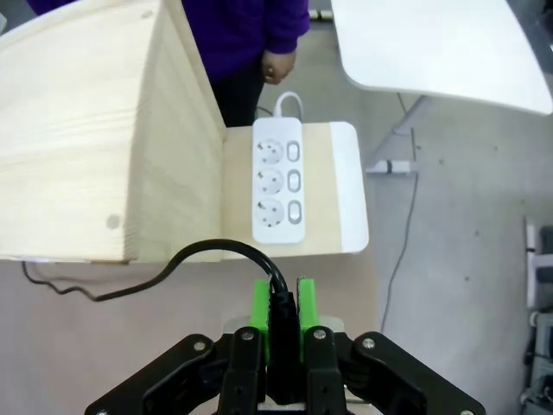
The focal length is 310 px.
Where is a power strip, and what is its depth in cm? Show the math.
Pixel: (277, 153)
Opposite edges: (278, 117), (278, 243)
Span in the image = 243 - 117 = 126 px
Physical span ~ 17.5 cm
Depth = focal length * physical span / span in the image = 310 * 17.5 / 126 = 43.1 cm
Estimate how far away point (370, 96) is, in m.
1.51
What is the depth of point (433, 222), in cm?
140.6
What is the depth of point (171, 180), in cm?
22.3
